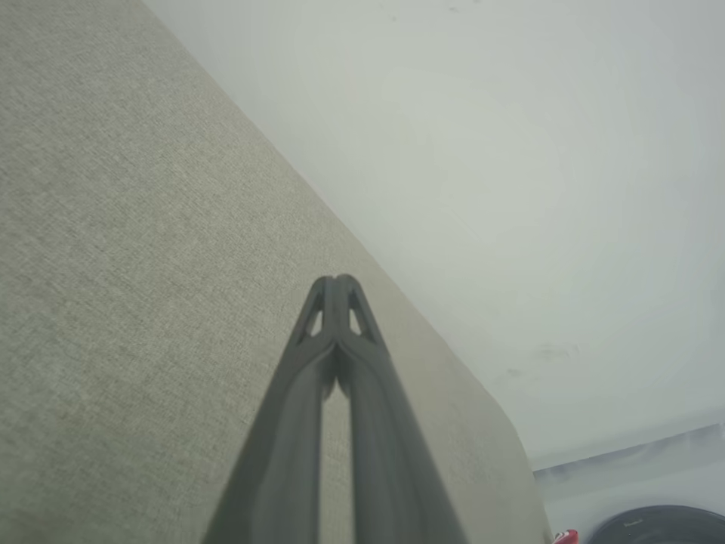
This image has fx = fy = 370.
**Question:** Estimate the camera's range to point (x=572, y=205).
**Answer:** approx. 639 mm

**Question:** Work out how far point (x=572, y=205) is from point (x=165, y=118).
**Answer:** approx. 629 mm

**Question:** Point (x=183, y=515) — depth?
**Answer:** approx. 158 mm

**Question:** Depth to point (x=287, y=251), please.
**Answer:** approx. 305 mm

**Question:** State how much farther from the camera point (x=714, y=381) is than point (x=332, y=240).
**Answer:** approx. 506 mm

**Question:** Guess how far point (x=25, y=57) is from the lens.
**Answer:** approx. 188 mm

**Question:** How far from the camera would you say point (x=165, y=118) is?
**Answer:** approx. 261 mm

